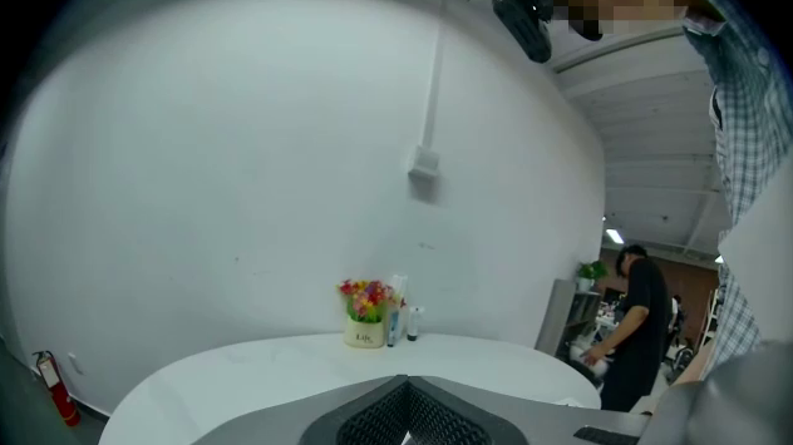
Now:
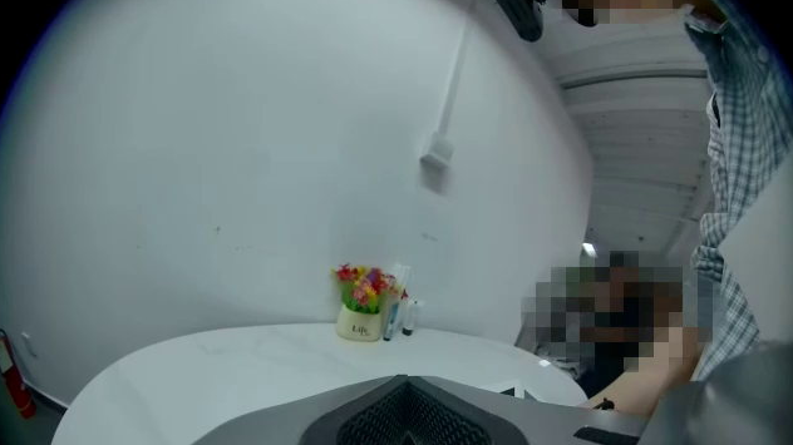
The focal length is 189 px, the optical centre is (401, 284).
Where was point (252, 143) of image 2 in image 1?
[256, 183]
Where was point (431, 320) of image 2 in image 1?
[433, 325]
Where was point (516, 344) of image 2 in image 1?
[534, 343]
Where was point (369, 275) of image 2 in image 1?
[367, 288]
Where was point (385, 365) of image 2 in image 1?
[388, 367]
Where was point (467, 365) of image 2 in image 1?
[469, 368]
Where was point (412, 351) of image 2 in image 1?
[416, 355]
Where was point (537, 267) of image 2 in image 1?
[550, 264]
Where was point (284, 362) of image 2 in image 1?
[294, 368]
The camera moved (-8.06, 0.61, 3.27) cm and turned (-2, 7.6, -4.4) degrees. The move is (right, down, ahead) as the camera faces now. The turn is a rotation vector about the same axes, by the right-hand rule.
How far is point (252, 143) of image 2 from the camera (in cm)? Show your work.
Same point in image 1: (256, 183)
Lens distortion: too large to triangulate
Depth ≈ 31.8 cm
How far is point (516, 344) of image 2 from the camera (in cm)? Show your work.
Same point in image 1: (534, 343)
Lens distortion: too large to triangulate
Depth ≈ 119.7 cm
